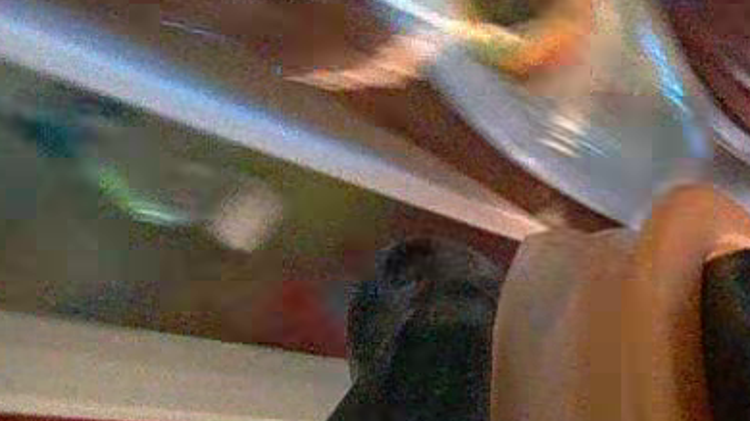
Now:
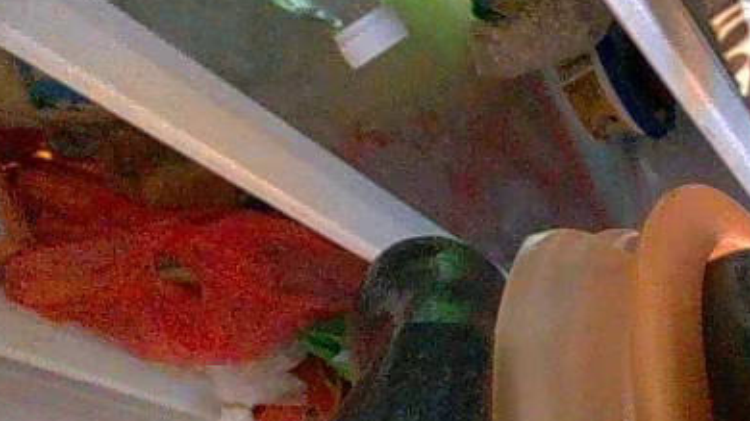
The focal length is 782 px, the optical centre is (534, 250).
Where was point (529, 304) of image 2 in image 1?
on the gripper
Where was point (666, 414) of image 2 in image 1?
on the gripper
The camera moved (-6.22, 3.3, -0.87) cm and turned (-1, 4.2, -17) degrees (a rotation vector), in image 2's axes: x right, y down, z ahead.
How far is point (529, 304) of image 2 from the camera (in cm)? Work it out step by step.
In image 1: it moves with the camera, so can't triangulate
Depth by eye ≈ 8.6 cm
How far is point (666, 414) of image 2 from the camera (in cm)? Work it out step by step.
In image 1: it moves with the camera, so can't triangulate
Depth by eye ≈ 7.1 cm
